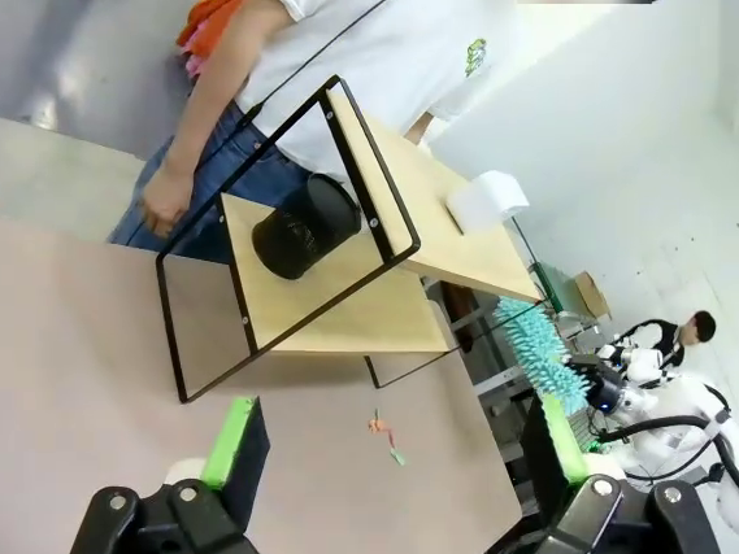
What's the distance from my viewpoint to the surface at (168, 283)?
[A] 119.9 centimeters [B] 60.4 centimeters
B
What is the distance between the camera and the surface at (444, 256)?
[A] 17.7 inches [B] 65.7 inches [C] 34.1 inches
A
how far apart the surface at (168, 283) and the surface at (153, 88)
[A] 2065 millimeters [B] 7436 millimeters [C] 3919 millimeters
A
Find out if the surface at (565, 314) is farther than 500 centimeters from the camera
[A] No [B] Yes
A
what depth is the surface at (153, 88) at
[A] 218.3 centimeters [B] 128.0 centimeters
A
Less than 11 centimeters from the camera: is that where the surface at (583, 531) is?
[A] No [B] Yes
B
